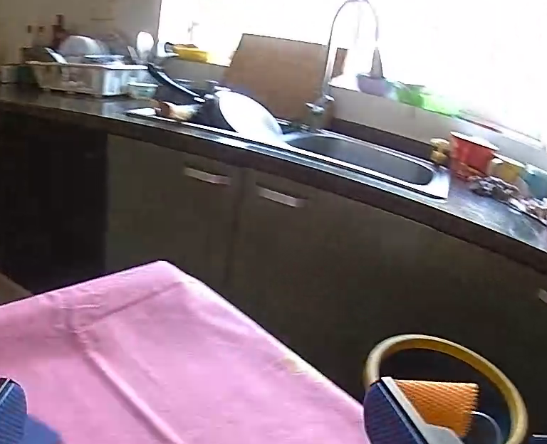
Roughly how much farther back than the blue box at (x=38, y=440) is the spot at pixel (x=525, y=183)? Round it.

Roughly 86 cm.

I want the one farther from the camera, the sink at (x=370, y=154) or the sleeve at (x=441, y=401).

The sink.

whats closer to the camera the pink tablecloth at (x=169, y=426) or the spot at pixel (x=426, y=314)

The pink tablecloth at (x=169, y=426) sits closer.

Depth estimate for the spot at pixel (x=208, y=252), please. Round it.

About 101 cm.

